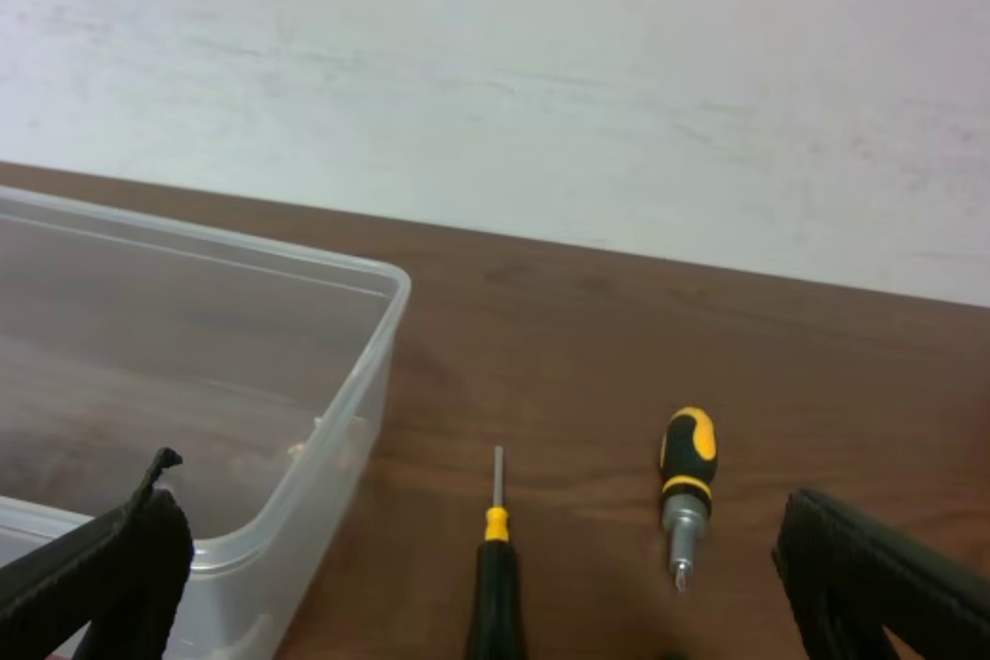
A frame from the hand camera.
**Question:** which way do i move the gripper sideways to line up with the container at (99, 333)?
**Answer:** left

**Question:** From the camera's view, does the stubby yellow screwdriver at (688, 442) sit left or right of the gripper?
**Answer:** right

**Question:** Going by the photo, to move the thin black-and-yellow screwdriver at (490, 622) to where the stubby yellow screwdriver at (688, 442) is, would you go right or left?
**Answer:** right

**Question:** Looking from the stubby yellow screwdriver at (688, 442) in the image, is the thin black-and-yellow screwdriver at (490, 622) up or down?
**Answer:** down

**Question:** Can you tell me whether moving the gripper 0.1 m forward would bring its fingertips beyond the stubby yellow screwdriver at (688, 442)?
**Answer:** no

**Question:** In the image, going from the container at (99, 333) to the stubby yellow screwdriver at (688, 442), is the direction up or down?
**Answer:** down

**Question:** In the direction the gripper is pointing, would moving 0.048 m leave the fingertips short of the thin black-and-yellow screwdriver at (490, 622)?
**Answer:** yes

